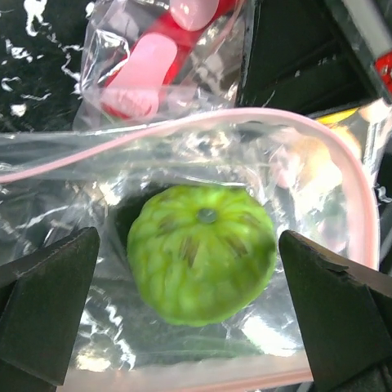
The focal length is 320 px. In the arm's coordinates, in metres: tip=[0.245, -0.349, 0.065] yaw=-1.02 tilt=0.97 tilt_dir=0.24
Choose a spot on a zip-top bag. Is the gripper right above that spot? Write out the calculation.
Zip-top bag: pixel (29, 188)
Where the gripper would land: (189, 240)
Error right in the picture ≈ -0.071 m
Error up in the picture ≈ 0.025 m
Picture right, in the arm's axes = (cos(yaw), sin(yaw)) = (cos(-1.02), sin(-1.02)) = (0.523, -0.852)
Picture up, in the arm's axes = (-sin(yaw), cos(yaw)) = (0.852, 0.523)
Move = error right · picture right + error up · picture up = -0.071 · (0.523, -0.852) + 0.025 · (0.852, 0.523) = (-0.016, 0.074) m
New position = tip + move = (0.245, -0.349) + (-0.016, 0.074) = (0.229, -0.275) m
Distance to move = √((-0.016)² + 0.074²) = 0.076 m
Lined up (within 0.02 m)? 0.076 ≥ 0.02, so no
